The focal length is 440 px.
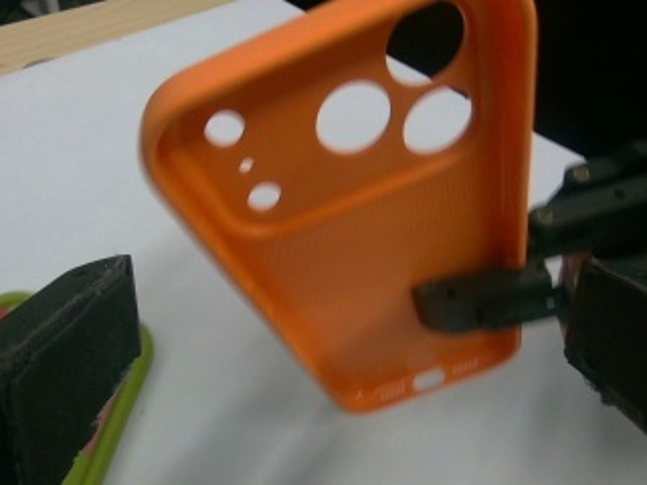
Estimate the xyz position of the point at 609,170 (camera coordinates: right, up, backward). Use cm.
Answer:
(9.8, 2.5, -15.2)

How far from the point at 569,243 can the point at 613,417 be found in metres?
0.15

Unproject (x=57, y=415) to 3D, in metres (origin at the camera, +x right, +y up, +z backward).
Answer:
(-0.039, -0.026, -0.063)

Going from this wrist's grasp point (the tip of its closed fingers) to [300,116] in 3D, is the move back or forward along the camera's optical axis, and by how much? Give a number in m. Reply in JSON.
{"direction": "back", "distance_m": 0.019}

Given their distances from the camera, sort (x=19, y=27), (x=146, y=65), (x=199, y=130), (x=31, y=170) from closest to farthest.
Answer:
1. (x=199, y=130)
2. (x=31, y=170)
3. (x=146, y=65)
4. (x=19, y=27)

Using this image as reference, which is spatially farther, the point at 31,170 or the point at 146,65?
the point at 146,65

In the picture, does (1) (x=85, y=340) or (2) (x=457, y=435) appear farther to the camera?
(2) (x=457, y=435)

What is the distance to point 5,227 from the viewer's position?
225 millimetres

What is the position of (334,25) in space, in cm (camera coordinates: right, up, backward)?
(0.2, 3.9, -7.9)

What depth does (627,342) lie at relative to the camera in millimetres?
76

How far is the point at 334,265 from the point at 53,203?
0.20 metres

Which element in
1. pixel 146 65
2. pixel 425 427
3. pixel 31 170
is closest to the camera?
pixel 425 427

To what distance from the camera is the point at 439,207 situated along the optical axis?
11.7 centimetres

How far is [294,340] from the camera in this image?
0.443ft

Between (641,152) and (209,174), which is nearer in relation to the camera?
(209,174)

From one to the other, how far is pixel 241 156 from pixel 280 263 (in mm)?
32

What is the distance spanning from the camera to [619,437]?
236 mm

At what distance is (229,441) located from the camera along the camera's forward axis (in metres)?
0.19

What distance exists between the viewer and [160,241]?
0.24 meters

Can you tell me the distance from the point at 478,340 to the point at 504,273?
1.84 inches

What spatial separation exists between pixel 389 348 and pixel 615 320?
0.294 ft

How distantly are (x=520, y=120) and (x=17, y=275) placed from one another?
0.23 metres

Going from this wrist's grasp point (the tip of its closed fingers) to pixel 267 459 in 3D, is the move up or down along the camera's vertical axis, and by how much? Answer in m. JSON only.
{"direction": "down", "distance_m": 0.085}

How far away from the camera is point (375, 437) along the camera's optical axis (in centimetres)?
20.4

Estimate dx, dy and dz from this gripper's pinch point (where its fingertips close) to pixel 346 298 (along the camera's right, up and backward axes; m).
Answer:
(0.000, -0.009, -0.021)

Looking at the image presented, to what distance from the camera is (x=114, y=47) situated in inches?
13.80

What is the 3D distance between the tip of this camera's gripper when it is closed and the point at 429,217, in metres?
0.03
